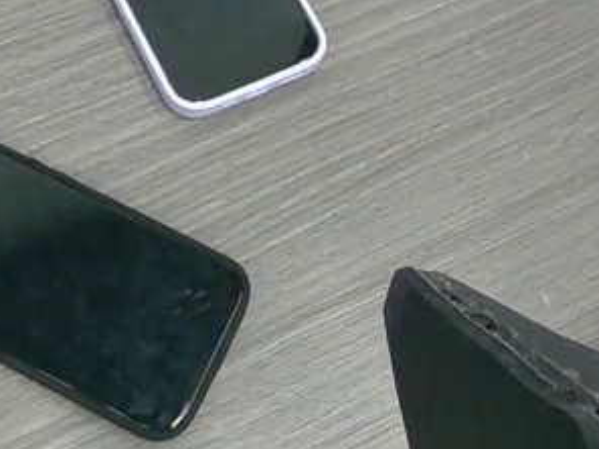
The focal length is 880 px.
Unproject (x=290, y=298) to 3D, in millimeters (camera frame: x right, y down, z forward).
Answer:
(-5, 29, 355)

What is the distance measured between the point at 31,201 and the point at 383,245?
0.474 feet

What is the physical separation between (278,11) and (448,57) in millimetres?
81

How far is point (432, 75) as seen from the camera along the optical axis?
1.315ft

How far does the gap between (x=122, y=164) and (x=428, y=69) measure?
0.474ft

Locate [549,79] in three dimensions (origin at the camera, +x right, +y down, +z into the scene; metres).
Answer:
(0.110, -0.066, 0.413)

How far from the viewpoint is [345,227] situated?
369 millimetres

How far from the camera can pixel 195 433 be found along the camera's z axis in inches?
13.00

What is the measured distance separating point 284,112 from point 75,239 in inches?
4.22

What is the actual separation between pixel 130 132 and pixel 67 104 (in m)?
0.03

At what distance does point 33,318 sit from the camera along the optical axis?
1.054ft

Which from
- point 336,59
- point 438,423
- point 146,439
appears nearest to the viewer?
point 438,423

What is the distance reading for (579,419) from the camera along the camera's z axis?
0.09m

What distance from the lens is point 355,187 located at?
37.6cm

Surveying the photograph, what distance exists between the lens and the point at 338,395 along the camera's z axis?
347 millimetres

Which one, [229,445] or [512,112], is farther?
[512,112]

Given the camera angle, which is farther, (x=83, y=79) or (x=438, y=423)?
(x=83, y=79)

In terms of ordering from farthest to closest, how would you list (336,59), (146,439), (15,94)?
(336,59) → (15,94) → (146,439)

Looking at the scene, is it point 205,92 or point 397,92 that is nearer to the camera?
point 205,92

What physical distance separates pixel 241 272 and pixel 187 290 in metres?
0.02

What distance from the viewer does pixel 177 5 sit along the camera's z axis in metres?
0.38

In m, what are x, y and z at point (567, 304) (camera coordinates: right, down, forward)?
(0.107, 0.032, 0.379)

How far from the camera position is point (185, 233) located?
1.159 feet
